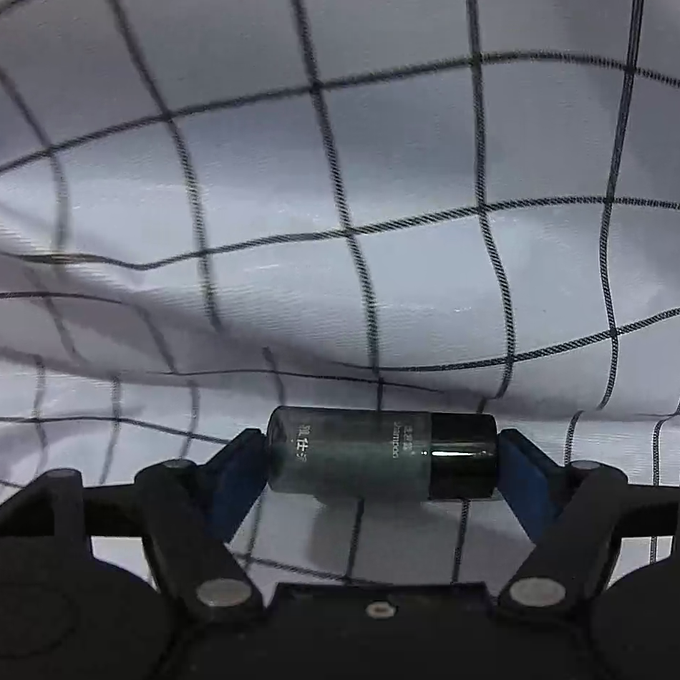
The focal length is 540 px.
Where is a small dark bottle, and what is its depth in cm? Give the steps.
Position in the image: (324, 452)
Edges: (269, 450), (496, 459)
Apparent span = √((496 - 269)² + (459 - 450)²) = 227 px
Real span ≈ 5.6 cm
Distance = focal length × real span / apparent span = 540 × 5.6 / 227 = 13.3 cm
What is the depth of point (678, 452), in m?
0.14
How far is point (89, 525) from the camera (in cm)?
7.8
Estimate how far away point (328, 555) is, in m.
0.16
